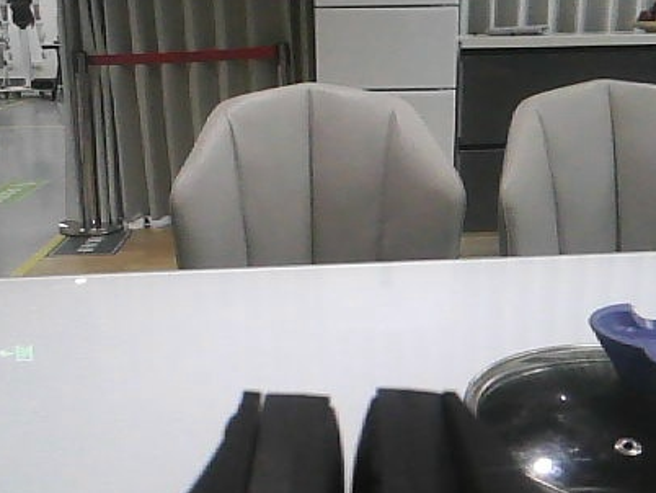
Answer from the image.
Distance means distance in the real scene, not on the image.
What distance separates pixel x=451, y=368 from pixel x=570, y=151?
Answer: 81.8 cm
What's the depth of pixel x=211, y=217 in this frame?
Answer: 125.8 cm
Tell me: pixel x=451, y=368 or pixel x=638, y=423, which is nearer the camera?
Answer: Pixel x=638, y=423
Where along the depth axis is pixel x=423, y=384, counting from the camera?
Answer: 62.4 cm
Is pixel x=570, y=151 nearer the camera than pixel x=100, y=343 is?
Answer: No
